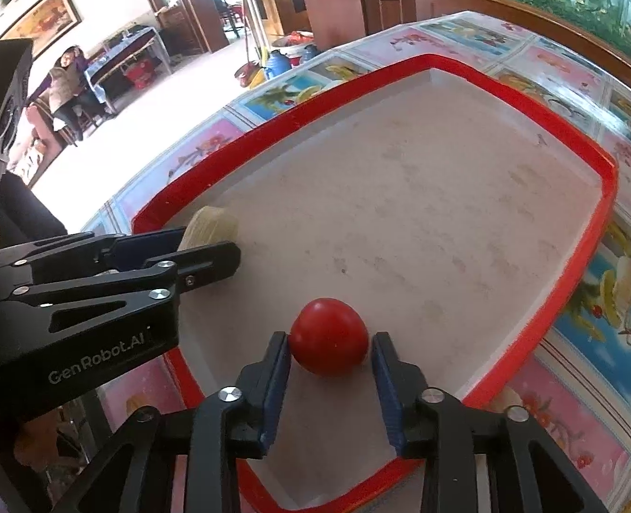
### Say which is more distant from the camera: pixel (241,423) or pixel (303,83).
pixel (303,83)

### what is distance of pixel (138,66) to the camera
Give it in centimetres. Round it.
252 centimeters

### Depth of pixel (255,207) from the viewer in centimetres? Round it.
18 centimeters

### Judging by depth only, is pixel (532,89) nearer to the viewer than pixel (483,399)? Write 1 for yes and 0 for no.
0

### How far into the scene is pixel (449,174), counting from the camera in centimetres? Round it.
17 centimeters

